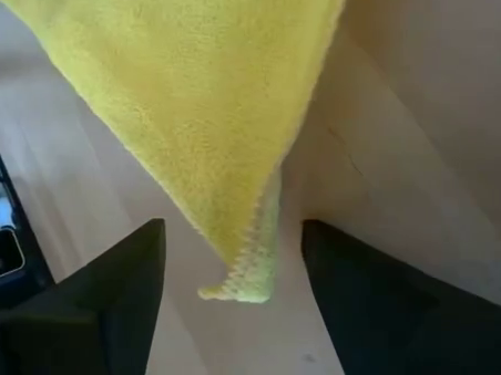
> am I lined up on the yellow towel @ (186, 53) to within 2 cm
(Y/N)
N
> how far till the fingertips are even with the yellow towel
A rough figure will do. Use a full sentence.
In the pointing direction, the distance still to close between the jaws and the yellow towel is 3 cm.
